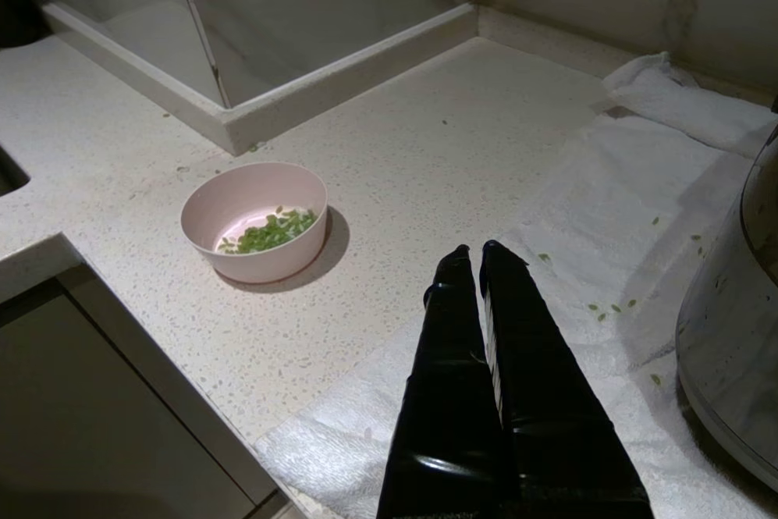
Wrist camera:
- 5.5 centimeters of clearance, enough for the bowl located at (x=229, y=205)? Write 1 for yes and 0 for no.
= 0
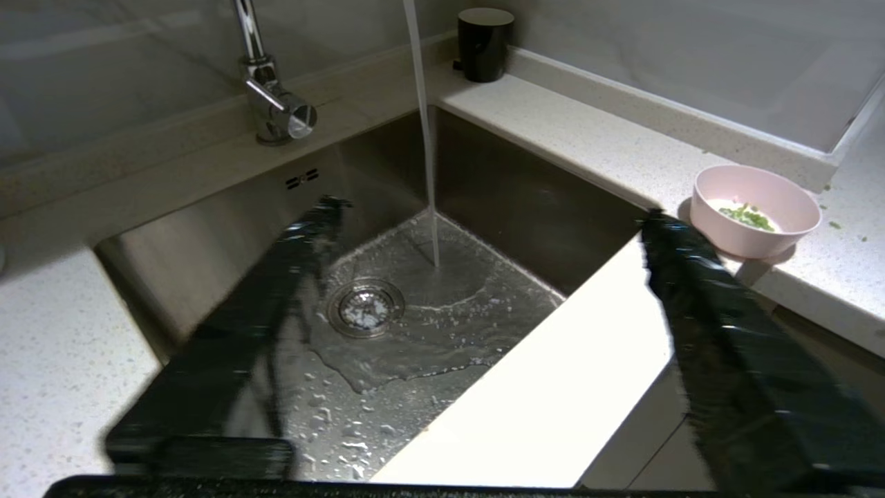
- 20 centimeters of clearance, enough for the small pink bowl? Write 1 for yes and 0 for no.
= 1
